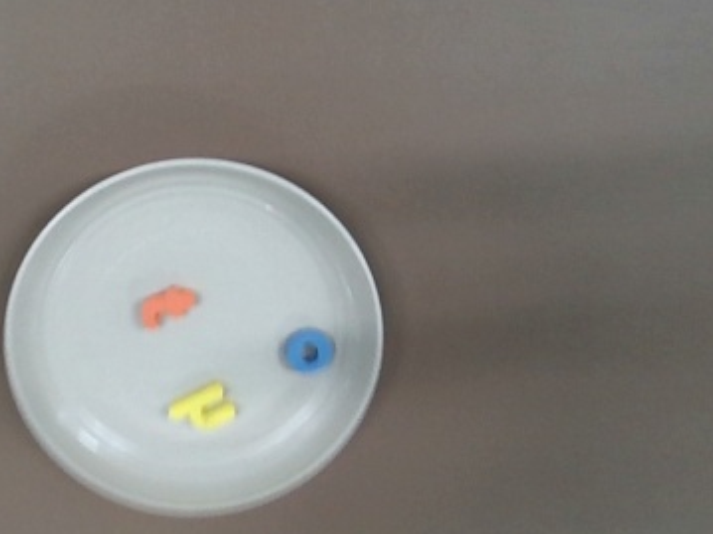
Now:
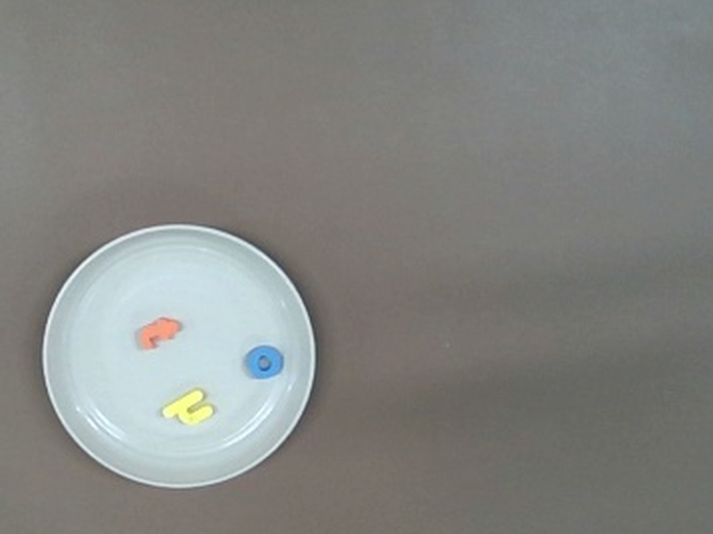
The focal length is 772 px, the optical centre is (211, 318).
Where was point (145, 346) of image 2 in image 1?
[148, 324]
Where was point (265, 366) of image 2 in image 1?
[310, 355]
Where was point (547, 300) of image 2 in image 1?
[692, 274]
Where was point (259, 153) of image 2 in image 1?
[318, 56]
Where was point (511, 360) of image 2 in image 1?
[635, 351]
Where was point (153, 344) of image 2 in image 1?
[159, 322]
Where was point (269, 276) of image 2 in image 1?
[325, 234]
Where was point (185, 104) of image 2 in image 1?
out of view
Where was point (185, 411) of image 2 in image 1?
[199, 412]
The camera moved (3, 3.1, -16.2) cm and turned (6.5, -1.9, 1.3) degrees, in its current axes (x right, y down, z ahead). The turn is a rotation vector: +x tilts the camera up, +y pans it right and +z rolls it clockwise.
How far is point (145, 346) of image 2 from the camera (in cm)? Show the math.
Same point in image 1: (148, 324)
Lens distortion: small
With the camera's turn undone = (148, 324) rotated by (-6.5, 1.9, -1.3) degrees = (175, 413)
Parallax in y = 413 - 346 = 67 px
Pixels from centre = 413 - 318 = 95 px
Depth = (focal length · move down - pixels from centre · move ahead) / parallax = (772 · 3.1 - 95 · (-16.2)) / 67 = (2393.2 - (-1539)) / 67 = 3932.2 / 67 = 58.7 cm
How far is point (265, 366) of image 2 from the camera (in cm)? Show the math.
Same point in image 1: (310, 355)
Lens distortion: small
With the camera's turn undone = (310, 355) rotated by (-6.5, 1.9, -1.3) degrees = (339, 441)
Parallax in y = 441 - 366 = 75 px
Pixels from centre = 441 - 318 = 123 px
Depth = (focal length · move down - pixels from centre · move ahead) / parallax = (772 · 3.1 - 123 · (-16.2)) / 75 = (2393.2 - (-1992.6)) / 75 = 4385.8 / 75 = 58.5 cm
